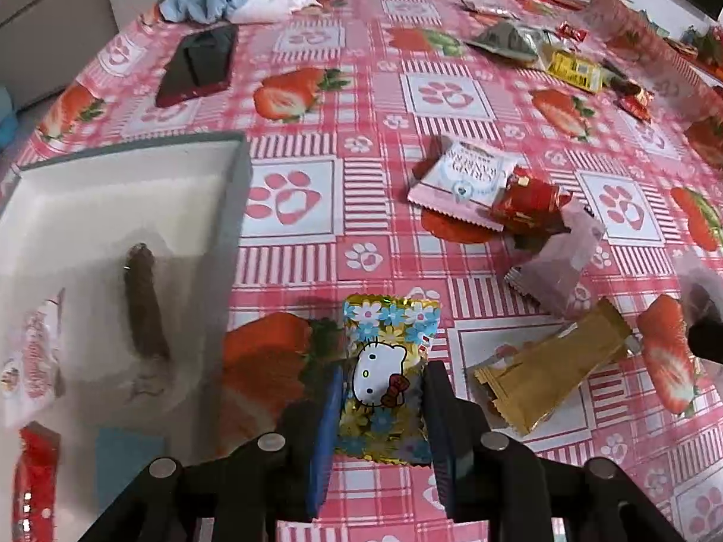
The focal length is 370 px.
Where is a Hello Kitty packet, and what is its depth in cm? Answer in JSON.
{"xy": [387, 378], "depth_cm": 11.4}
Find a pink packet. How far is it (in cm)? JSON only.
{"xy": [562, 265], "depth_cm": 19.0}
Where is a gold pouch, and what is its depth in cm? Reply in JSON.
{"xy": [553, 378], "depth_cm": 15.8}
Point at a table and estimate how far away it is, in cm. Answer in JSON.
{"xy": [366, 173], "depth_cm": 22.9}
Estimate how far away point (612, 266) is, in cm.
21.0
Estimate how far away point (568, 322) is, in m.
0.19
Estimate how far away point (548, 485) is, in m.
0.06
